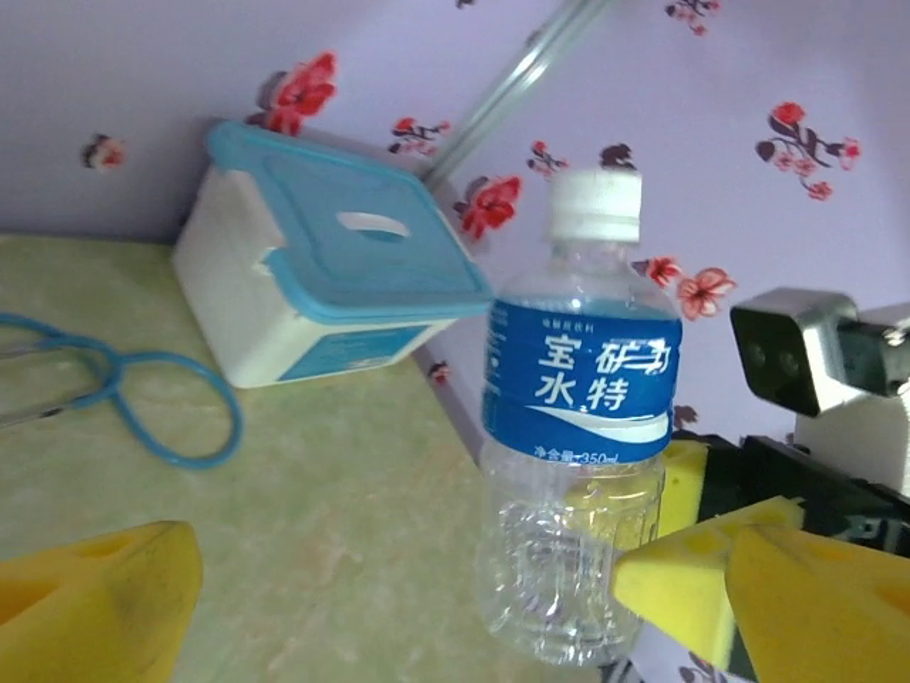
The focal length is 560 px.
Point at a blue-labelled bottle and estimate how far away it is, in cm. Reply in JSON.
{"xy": [586, 333], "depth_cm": 16.3}
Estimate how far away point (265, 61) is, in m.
0.55
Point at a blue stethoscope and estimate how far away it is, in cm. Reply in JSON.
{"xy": [108, 370], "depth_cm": 51.0}
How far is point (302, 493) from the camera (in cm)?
57.9
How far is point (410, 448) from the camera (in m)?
0.73
